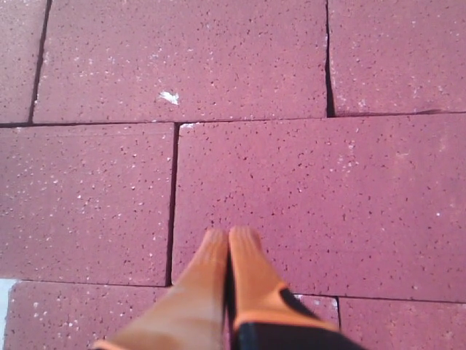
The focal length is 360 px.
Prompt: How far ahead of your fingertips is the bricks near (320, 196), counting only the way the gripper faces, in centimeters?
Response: 11.7 centimeters.

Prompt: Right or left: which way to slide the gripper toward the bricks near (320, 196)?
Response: Right.

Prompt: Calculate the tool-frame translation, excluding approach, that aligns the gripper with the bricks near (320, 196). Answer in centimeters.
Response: Right by 6.2 centimeters / down by 3.6 centimeters.

